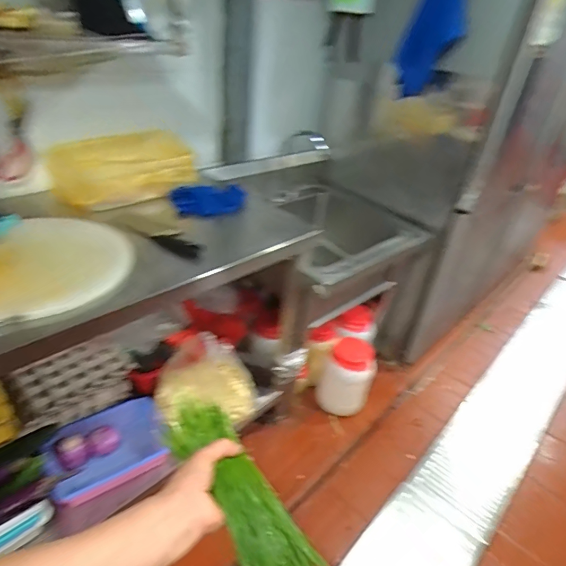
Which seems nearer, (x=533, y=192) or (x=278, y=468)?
(x=278, y=468)

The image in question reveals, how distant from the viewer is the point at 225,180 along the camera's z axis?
1.533m

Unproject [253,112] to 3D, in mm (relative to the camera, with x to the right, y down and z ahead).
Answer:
(-114, -660, 1643)

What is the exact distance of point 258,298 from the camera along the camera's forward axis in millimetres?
2002

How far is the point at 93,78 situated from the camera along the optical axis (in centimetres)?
111.3

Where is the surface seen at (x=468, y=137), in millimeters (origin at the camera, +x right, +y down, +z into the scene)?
(648, -509, 1471)

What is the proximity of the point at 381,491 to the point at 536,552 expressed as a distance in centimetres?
52.6

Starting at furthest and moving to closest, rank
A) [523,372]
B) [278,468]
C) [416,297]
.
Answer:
[523,372] → [416,297] → [278,468]

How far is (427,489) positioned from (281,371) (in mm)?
730

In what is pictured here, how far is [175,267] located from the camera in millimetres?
914

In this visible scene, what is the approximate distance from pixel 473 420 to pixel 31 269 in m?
1.869

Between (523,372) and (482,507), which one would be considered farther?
(523,372)

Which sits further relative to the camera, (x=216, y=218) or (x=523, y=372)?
(x=523, y=372)

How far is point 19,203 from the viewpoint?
994mm

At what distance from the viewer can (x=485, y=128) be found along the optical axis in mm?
1425

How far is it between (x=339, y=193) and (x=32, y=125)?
1.090 metres

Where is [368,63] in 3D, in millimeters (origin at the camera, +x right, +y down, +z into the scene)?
(352, -901, 1738)

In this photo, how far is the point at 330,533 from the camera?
1.412 metres

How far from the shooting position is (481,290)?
2127mm

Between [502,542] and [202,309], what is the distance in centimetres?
132.3

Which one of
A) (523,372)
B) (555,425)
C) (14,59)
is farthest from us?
(523,372)

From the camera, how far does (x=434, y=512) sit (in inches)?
58.72

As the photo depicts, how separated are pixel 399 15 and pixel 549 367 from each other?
2049mm
